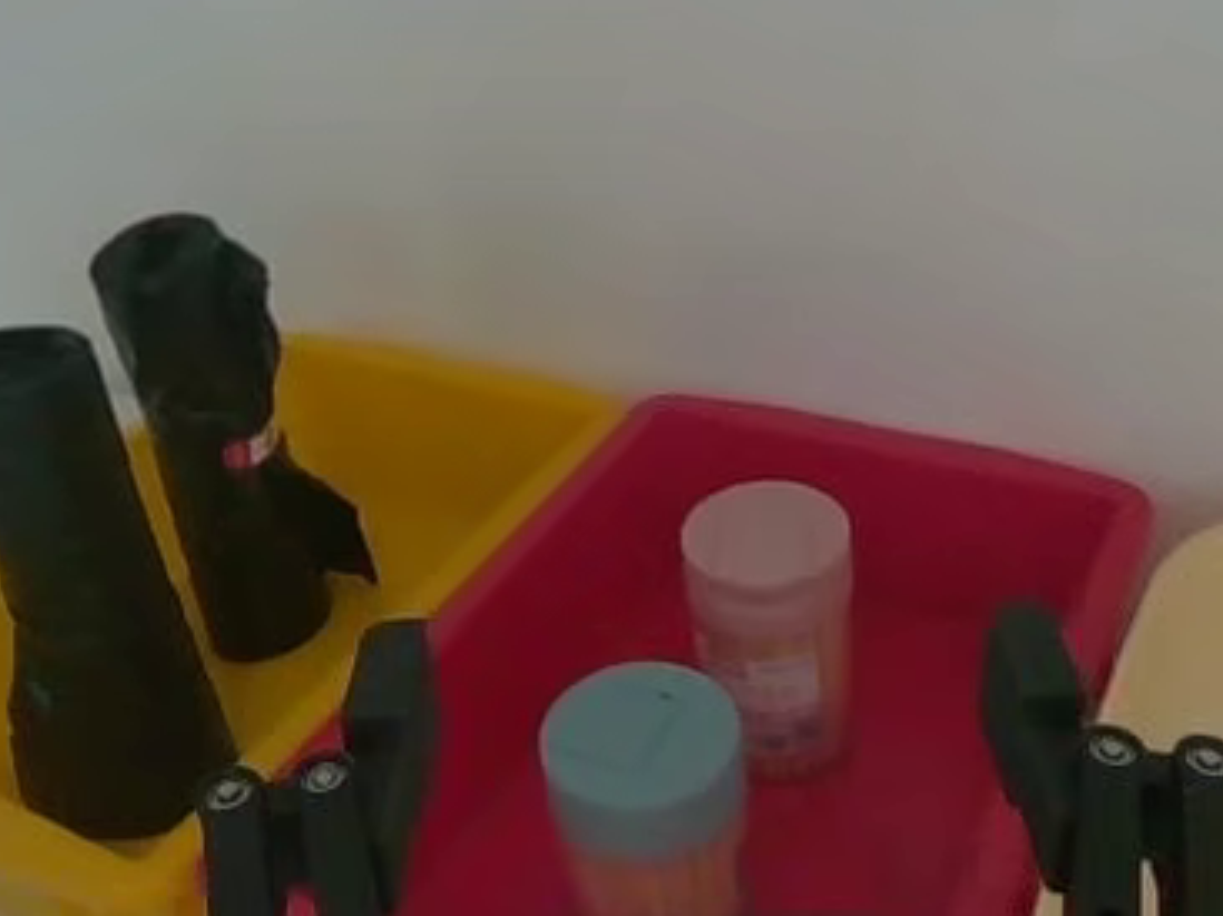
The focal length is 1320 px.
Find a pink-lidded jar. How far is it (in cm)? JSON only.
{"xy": [763, 543], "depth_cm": 38.2}
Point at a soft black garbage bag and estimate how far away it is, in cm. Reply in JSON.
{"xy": [185, 295], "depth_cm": 40.3}
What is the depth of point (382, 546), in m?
0.527
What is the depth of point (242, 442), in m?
0.434
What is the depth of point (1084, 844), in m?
0.141
